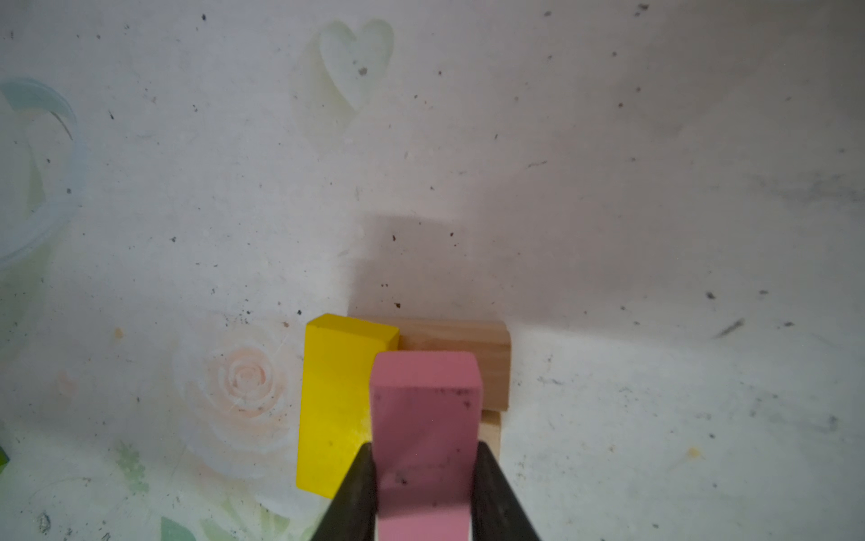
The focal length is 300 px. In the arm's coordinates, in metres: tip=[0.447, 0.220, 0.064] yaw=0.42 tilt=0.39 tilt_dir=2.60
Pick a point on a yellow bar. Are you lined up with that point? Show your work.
Yellow bar: at (334, 398)
Where the gripper would land: (421, 459)
Gap right in the image: about -0.033 m
Gap up in the image: about 0.012 m
Image right, in the arm's axes = (cos(yaw), sin(yaw)) = (cos(0.42), sin(0.42)) = (0.913, 0.408)
Image up, in the arm's axes = (-sin(yaw), cos(yaw)) = (-0.408, 0.913)
Move = gap right * image right + gap up * image up = -0.033 * (0.913, 0.408) + 0.012 * (-0.408, 0.913) = (-0.035, -0.003) m
New position = tip + move = (0.447, 0.220) + (-0.035, -0.003) = (0.412, 0.217) m
Length of the move = sqrt((-0.035)^2 + (-0.003)^2) = 0.035 m
Lined up (within 0.02 m)? 0.035 >= 0.02, so no
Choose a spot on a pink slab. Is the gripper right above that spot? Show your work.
Pink slab: at (426, 422)
Where the gripper would land: (421, 459)
Gap right in the image: about 0.005 m
Gap up in the image: about 0.021 m
Image right, in the arm's axes = (cos(yaw), sin(yaw)) = (cos(0.42), sin(0.42)) = (0.913, 0.408)
Image up, in the arm's axes = (-sin(yaw), cos(yaw)) = (-0.408, 0.913)
Move = gap right * image right + gap up * image up = 0.005 * (0.913, 0.408) + 0.021 * (-0.408, 0.913) = (-0.004, 0.021) m
New position = tip + move = (0.447, 0.220) + (-0.004, 0.021) = (0.443, 0.241) m
Length of the move = sqrt((-0.004)^2 + 0.021^2) = 0.021 m
Lined up (within 0.02 m)? 0.021 >= 0.02, so no
